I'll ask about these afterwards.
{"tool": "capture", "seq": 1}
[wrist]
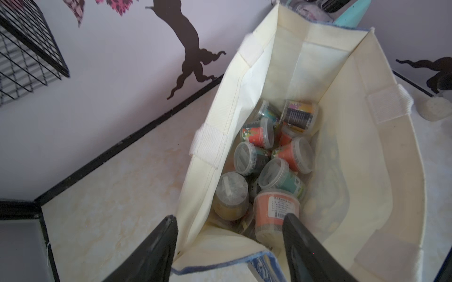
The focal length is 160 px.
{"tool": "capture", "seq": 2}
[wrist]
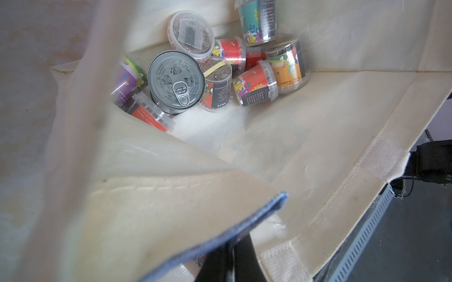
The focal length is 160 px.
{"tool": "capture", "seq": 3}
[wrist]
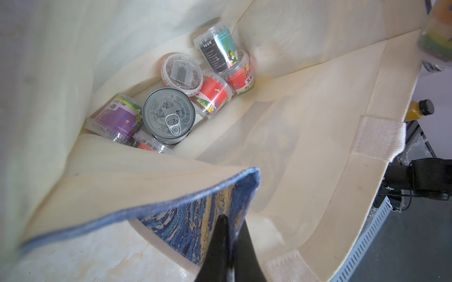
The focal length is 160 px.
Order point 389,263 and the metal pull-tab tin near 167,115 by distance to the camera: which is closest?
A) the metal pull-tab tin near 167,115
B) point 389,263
A

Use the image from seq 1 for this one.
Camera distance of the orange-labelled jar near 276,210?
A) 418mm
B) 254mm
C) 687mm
B

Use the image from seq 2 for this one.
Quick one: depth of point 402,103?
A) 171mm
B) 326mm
A

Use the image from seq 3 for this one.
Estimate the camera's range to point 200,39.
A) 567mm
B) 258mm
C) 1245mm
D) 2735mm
B

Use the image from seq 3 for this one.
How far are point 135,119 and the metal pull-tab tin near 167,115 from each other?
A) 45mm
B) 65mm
A

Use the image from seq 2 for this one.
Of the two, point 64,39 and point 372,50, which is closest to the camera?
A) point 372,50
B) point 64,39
A

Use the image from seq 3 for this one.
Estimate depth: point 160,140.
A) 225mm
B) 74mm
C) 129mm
A

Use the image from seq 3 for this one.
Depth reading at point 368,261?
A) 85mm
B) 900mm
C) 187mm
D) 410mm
D

